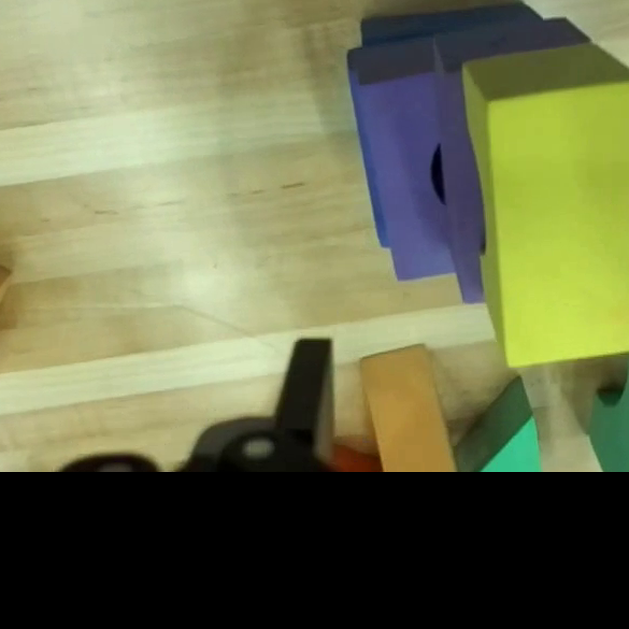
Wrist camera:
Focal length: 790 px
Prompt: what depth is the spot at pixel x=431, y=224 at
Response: 26.7 cm.

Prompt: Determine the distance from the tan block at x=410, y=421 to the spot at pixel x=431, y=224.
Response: 17.6 cm

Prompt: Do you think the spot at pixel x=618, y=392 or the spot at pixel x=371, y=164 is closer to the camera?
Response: The spot at pixel x=371, y=164 is closest.

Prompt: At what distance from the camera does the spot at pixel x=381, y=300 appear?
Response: Close to 41.4 cm.

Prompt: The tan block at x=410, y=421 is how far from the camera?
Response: Depth: 41.0 cm.

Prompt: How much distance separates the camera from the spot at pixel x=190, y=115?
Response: It's roughly 37.3 cm from the lens.

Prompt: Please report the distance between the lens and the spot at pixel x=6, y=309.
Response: 42.4 cm, roughly.

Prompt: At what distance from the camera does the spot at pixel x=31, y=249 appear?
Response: Looks like 40.8 cm.

